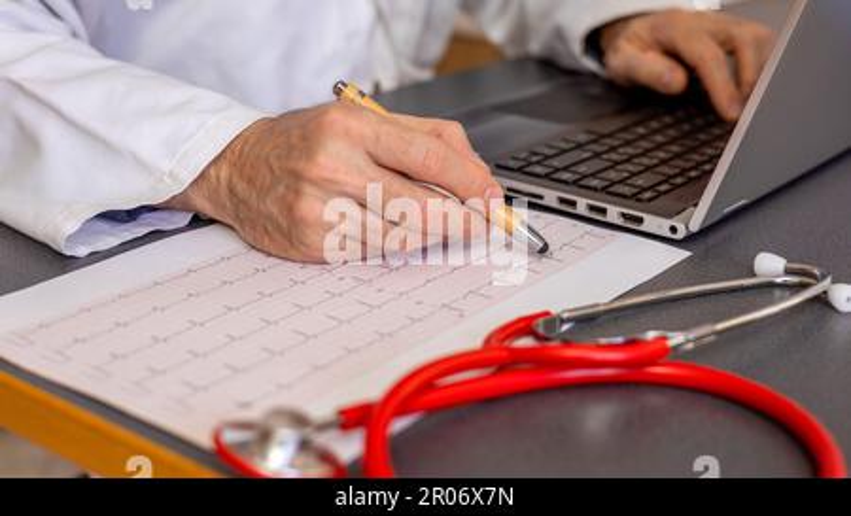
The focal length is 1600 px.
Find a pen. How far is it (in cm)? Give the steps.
Position in the image: (502, 214)
Edges: (339, 82), (547, 252)
Span in the image = sqrt((547 - 339)^2 + (252 - 82)^2) = 269 px
True span: about 13.2 cm
Distance from the camera = focal length * true span / span in the image = 1600 * 13.2 / 269 = 78.5 cm
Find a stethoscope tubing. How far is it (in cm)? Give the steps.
Position in the image: (577, 378)
Edges: (362, 409), (831, 435)
Span in the image = sqrt((831 - 362)^2 + (435 - 409)^2) = 470 px
True span: about 18.8 cm
Distance from the camera = focal length * true span / span in the image = 1600 * 18.8 / 470 = 64.0 cm
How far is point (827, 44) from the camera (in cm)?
83.0
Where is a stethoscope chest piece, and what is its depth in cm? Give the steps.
Position in the image: (277, 448)
Edges: (216, 437), (345, 467)
Span in the image = sqrt((345 - 216)^2 + (467 - 437)^2) = 132 px
True span: about 4.9 cm
Distance from the camera = focal length * true span / span in the image = 1600 * 4.9 / 132 = 59.4 cm
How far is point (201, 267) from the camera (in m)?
0.77
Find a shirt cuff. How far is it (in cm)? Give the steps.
Position in the image: (159, 191)
Edges: (65, 254), (267, 114)
Span in the image = sqrt((267 - 65)^2 + (254 - 114)^2) = 246 px
True span: about 12.3 cm
Distance from the camera = focal length * true span / span in the image = 1600 * 12.3 / 246 = 80.0 cm
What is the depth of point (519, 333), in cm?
68.9
